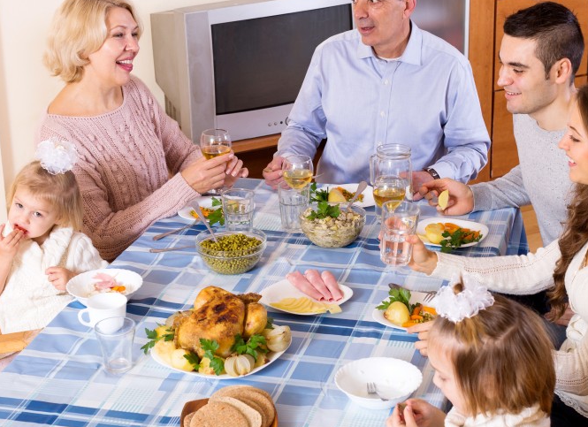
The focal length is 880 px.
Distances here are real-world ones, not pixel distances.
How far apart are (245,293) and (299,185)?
23.5 inches

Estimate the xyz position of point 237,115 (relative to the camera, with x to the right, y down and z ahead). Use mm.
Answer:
(-268, -465, 4166)

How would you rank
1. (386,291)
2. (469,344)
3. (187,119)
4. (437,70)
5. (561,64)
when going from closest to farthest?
(469,344) < (386,291) < (561,64) < (437,70) < (187,119)

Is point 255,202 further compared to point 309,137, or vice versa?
point 309,137

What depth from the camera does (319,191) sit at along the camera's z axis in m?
2.64

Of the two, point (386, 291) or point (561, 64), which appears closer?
point (386, 291)

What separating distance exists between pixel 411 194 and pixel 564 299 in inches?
22.7

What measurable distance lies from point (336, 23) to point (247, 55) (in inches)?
19.8

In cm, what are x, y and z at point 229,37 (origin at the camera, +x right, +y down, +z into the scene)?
(-30, -81, 404)

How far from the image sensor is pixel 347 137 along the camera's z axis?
3.30 meters

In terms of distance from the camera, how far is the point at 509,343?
1.49 meters

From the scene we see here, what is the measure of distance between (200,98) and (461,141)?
1339 mm

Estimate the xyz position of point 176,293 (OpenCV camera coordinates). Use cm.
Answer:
(-28, 19, 214)

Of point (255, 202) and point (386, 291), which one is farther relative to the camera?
point (255, 202)

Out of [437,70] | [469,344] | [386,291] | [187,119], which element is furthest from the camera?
[187,119]

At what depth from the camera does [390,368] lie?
1.76 meters

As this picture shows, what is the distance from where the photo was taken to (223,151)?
8.60ft

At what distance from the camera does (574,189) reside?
2.34 meters

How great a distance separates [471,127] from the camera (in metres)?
3.20

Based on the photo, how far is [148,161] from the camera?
2.98m

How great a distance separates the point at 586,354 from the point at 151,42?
2825 mm

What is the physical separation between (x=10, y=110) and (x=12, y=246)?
5.27 ft

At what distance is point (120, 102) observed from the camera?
296 centimetres
